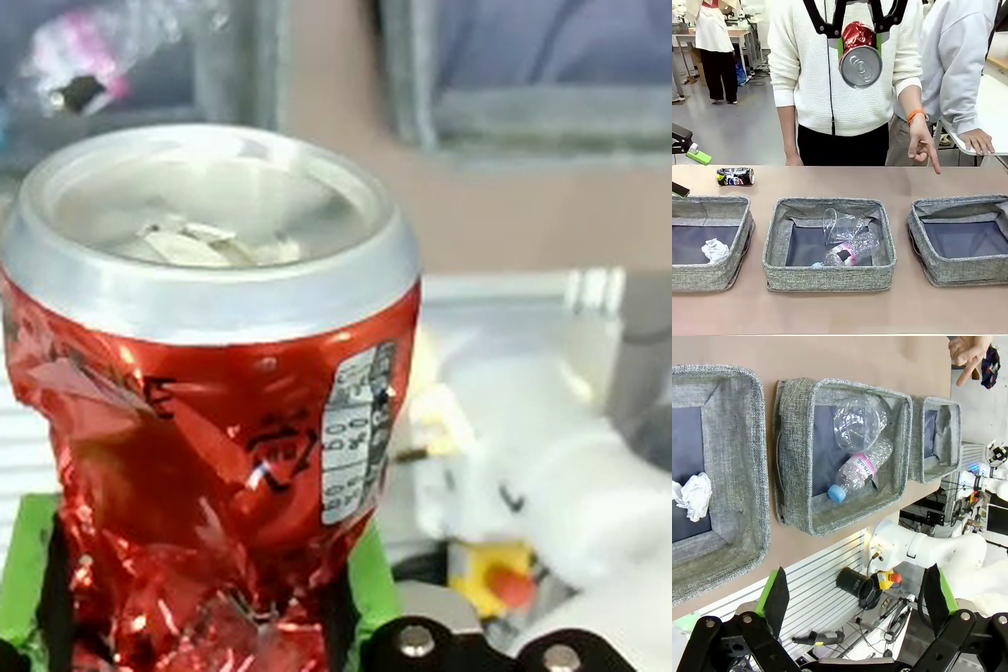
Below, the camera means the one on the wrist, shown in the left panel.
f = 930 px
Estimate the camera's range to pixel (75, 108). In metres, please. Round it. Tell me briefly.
From the viewpoint of this photo, pixel (75, 108) is 0.51 m away.

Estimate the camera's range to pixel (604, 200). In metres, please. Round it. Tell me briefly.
From the viewpoint of this photo, pixel (604, 200) is 0.68 m away.

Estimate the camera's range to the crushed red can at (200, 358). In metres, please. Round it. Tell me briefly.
From the viewpoint of this photo, the crushed red can at (200, 358) is 0.10 m away.

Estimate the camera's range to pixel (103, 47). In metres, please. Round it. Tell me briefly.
From the viewpoint of this photo, pixel (103, 47) is 0.49 m away.

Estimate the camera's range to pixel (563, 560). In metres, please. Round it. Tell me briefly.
From the viewpoint of this photo, pixel (563, 560) is 0.70 m away.

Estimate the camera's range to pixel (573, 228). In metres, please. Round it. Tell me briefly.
From the viewpoint of this photo, pixel (573, 228) is 0.68 m away.

